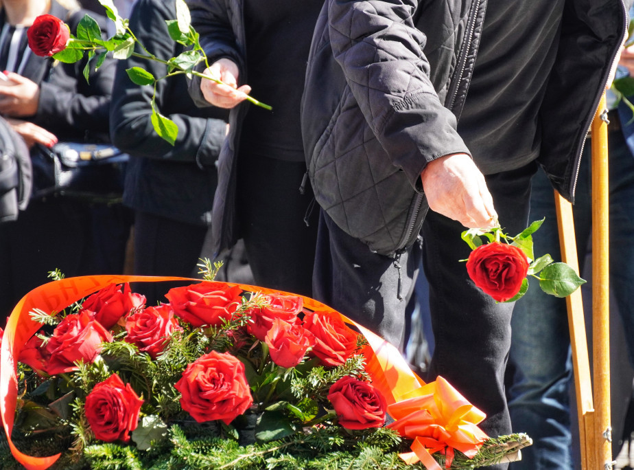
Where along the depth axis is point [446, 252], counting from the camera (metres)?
Point [446, 252] sits about 2.336m away.

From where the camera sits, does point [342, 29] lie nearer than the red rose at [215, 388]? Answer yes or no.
no

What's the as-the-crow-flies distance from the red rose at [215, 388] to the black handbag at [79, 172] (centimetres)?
Around 162.3cm, point to point.

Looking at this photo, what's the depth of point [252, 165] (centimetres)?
Approximately 259.9cm.

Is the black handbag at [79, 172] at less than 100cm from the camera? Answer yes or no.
no

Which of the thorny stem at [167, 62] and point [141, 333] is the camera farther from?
Looks like the thorny stem at [167, 62].

